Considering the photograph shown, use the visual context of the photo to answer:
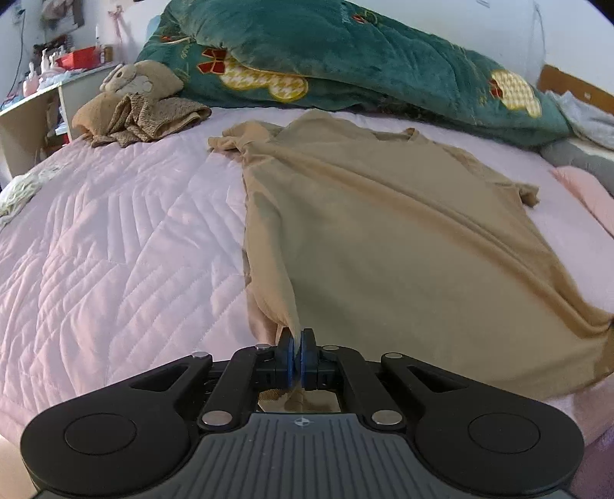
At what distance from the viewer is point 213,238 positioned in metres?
0.271

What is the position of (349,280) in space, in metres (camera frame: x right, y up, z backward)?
(0.037, -0.012, -0.225)

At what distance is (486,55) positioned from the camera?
97.4cm

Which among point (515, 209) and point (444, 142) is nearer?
point (515, 209)

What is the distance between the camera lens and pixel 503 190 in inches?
16.16

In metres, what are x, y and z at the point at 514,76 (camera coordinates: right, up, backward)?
(0.740, 0.658, -0.632)

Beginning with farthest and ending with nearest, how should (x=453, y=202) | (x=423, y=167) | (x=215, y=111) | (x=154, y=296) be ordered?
(x=215, y=111) > (x=423, y=167) > (x=453, y=202) > (x=154, y=296)

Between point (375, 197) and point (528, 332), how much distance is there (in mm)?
223

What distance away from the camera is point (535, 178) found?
0.578 m

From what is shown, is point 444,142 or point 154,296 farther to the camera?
point 444,142

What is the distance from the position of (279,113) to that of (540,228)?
60.2cm

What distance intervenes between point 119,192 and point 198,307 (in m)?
0.244

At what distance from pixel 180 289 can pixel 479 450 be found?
223 millimetres

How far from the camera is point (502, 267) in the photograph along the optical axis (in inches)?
10.15

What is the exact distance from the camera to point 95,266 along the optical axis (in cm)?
22.8

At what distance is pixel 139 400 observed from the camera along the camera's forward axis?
61 mm

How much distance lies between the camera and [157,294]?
0.701ft
